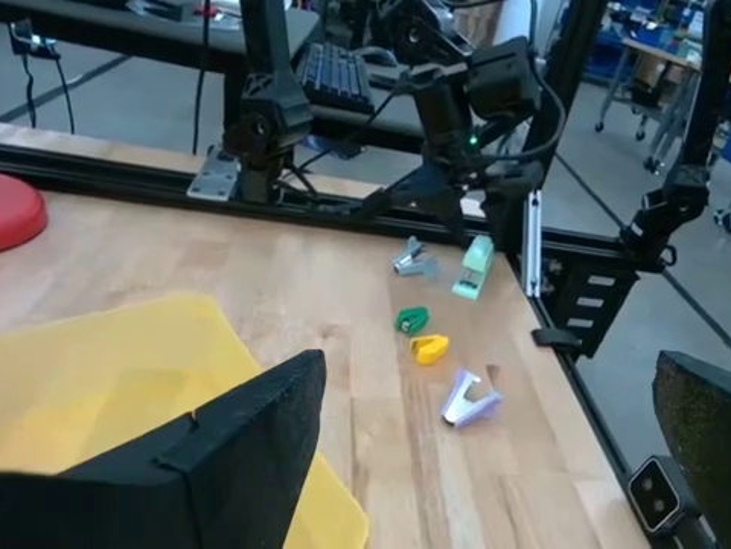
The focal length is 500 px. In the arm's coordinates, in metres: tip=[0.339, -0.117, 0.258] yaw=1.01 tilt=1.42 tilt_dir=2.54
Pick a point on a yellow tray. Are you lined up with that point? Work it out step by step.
Yellow tray: at (64, 386)
Going straight down, the gripper lands: below the picture
Error right in the picture ≈ -0.240 m
Error up in the picture ≈ 0.194 m
Picture right, in the arm's axes = (cos(yaw), sin(yaw)) = (cos(1.01), sin(1.01)) = (0.532, 0.847)
Picture up, in the arm's axes = (-sin(yaw), cos(yaw)) = (-0.847, 0.532)
Move = error right × picture right + error up × picture up = -0.240 × (0.532, 0.847) + 0.194 × (-0.847, 0.532) = (-0.292, -0.100) m
Target = tip + move = (0.339, -0.117) + (-0.292, -0.100) = (0.047, -0.217) m
Distance to move = √((-0.292)² + (-0.100)²) = 0.309 m
Lined up (within 0.02 m)? 0.309 ≥ 0.02, so no
